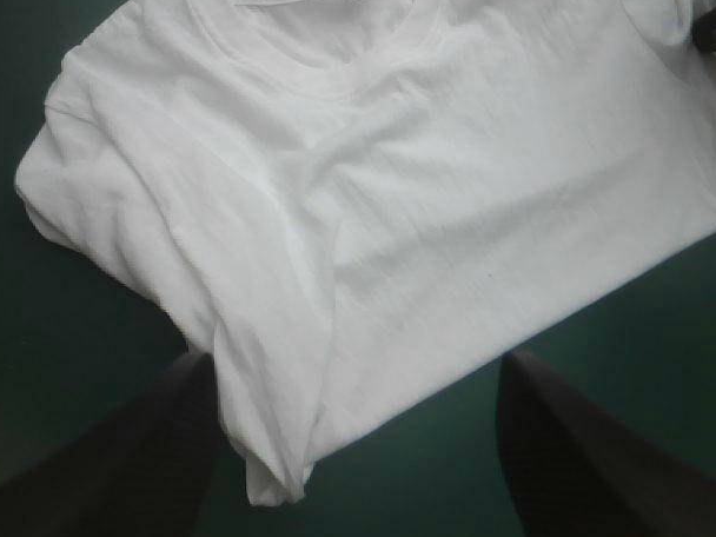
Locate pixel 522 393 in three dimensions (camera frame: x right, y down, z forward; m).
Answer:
(0.029, 0.022, 0.105)

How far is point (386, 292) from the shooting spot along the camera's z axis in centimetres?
35.8

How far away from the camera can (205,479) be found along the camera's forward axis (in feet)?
0.372

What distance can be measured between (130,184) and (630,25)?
0.355 metres

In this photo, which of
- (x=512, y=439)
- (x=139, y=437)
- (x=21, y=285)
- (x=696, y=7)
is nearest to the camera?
(x=139, y=437)

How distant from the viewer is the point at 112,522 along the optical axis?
0.074 metres

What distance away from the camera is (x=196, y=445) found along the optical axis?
106 millimetres

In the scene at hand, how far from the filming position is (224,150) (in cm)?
34.6

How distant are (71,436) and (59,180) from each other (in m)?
0.139

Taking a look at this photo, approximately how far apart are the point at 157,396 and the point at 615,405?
1.153 feet

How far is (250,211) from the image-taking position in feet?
1.118

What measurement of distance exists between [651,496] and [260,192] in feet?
0.977

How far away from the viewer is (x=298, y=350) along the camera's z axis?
333mm

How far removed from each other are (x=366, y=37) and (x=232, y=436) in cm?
25.6

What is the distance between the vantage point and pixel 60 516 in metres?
0.066

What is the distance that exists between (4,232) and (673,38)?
0.451 metres

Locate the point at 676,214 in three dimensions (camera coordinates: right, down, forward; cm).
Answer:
(21.8, -3.7, 40.2)

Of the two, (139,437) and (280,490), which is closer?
(139,437)

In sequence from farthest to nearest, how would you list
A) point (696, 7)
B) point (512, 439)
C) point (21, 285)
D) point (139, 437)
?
point (696, 7), point (21, 285), point (512, 439), point (139, 437)

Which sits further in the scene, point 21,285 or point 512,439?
point 21,285

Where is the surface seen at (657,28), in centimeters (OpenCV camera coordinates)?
(21.3, -17.1, 41.2)

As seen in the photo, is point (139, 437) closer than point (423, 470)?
Yes

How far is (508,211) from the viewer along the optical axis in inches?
14.85
